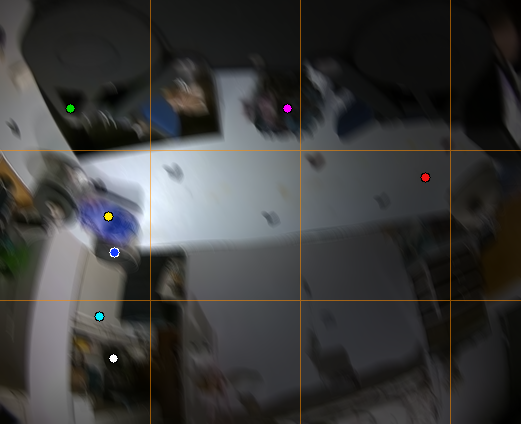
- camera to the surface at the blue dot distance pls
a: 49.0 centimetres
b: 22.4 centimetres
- a
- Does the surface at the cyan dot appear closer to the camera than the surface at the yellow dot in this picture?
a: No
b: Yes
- a
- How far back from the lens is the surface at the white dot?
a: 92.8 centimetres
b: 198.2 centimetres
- b
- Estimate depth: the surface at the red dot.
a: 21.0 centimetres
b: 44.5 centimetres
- b
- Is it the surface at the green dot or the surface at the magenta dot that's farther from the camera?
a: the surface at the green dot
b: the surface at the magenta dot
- b
